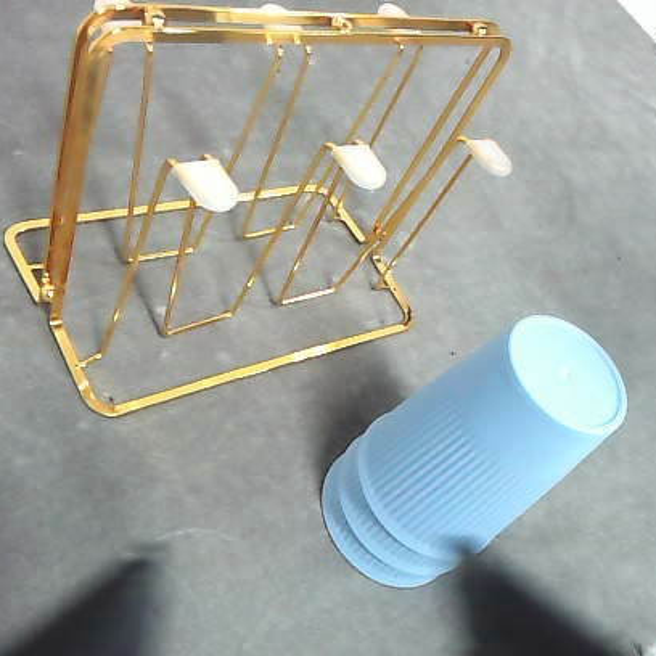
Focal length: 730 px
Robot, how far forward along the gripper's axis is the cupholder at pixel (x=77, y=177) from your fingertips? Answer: 22.0 cm
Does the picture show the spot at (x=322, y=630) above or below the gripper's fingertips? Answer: below
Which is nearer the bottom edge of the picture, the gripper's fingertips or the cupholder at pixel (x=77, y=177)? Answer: the gripper's fingertips
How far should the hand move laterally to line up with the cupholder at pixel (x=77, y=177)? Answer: left 9.9 cm
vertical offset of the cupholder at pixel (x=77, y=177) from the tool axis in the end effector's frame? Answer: up 4.5 cm
